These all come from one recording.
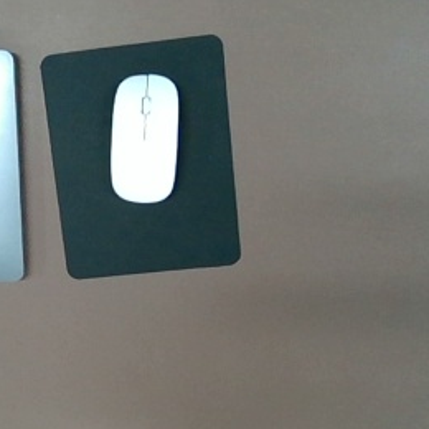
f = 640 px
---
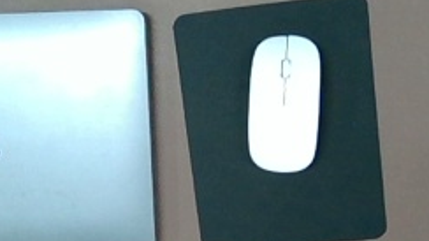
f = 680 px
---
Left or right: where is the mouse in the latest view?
Right.
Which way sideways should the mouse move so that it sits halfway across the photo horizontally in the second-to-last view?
Right.
